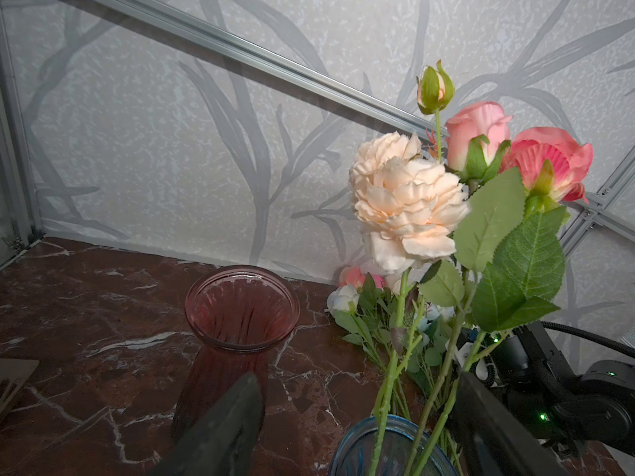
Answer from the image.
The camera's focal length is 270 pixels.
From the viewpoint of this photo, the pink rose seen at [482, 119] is 20.6cm away.
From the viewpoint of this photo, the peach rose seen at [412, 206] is 15.3cm away.
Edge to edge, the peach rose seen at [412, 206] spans 6.6cm.
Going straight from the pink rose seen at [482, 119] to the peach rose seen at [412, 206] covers 10.7cm.
